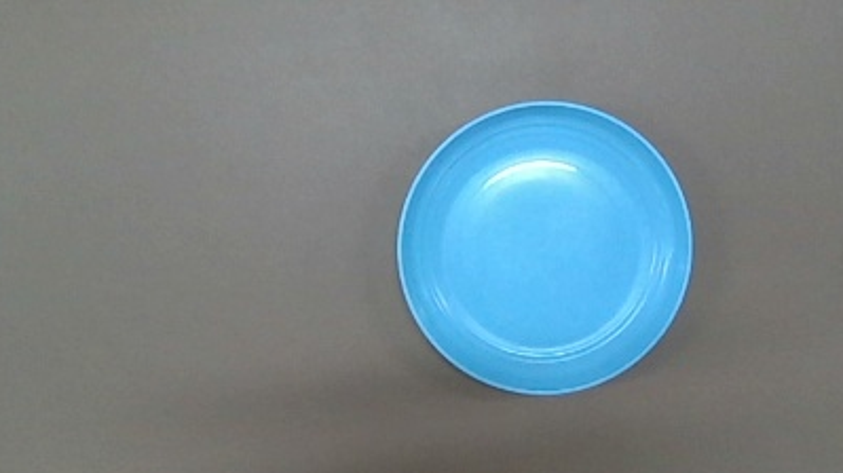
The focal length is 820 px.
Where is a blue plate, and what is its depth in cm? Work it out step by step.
Pixel: (546, 235)
Edge pixels: (398, 248), (691, 248)
Span in the image = 691 − 398 = 293 px
Physical span ≈ 19.7 cm
Depth = focal length × physical span ÷ span in the image = 820 × 19.7 ÷ 293 = 55.1 cm
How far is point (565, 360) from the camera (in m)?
0.568
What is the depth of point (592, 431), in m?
0.587
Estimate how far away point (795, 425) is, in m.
0.588
